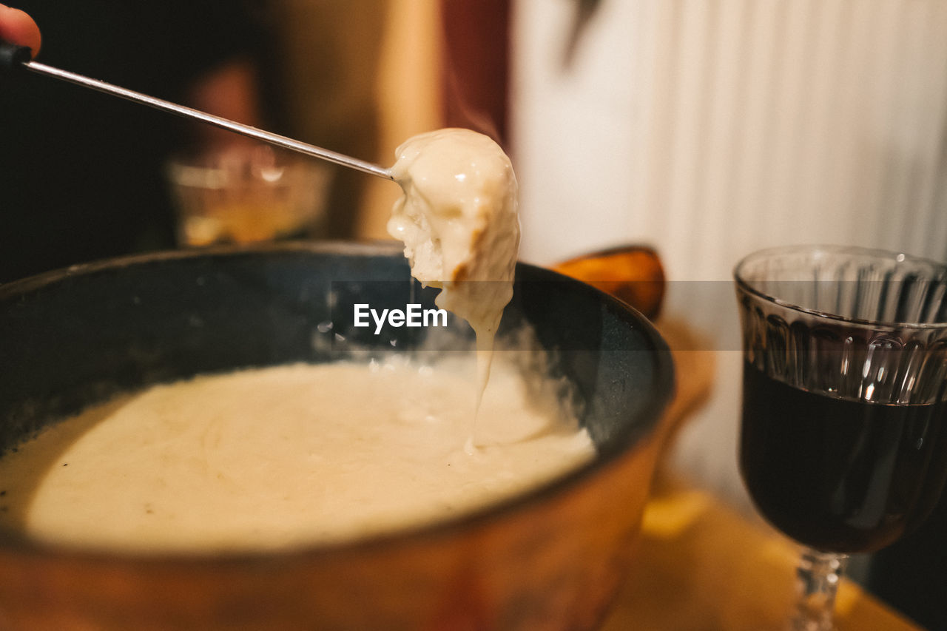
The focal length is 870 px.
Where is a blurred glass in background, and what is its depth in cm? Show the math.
Position in the image: (247, 195)
Opposite edges: (173, 195), (327, 193)
Apparent span = √((327 − 173)² + (195 − 193)²) = 154 px
Physical span ≈ 8.6 cm
Distance from the camera = focal length × physical span ÷ apparent span = 870 × 8.6 ÷ 154 = 48.6 cm
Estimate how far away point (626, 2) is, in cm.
43.8
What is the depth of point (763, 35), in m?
0.402
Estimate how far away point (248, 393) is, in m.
0.341
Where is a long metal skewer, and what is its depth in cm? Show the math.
Position in the image: (212, 120)
Opposite edges: (22, 63), (391, 174)
Apparent span = √((391 − 22)² + (174 − 63)²) = 385 px
Physical span ≈ 12.0 cm
Distance from the camera = focal length × physical span ÷ apparent span = 870 × 12.0 ÷ 385 = 27.1 cm
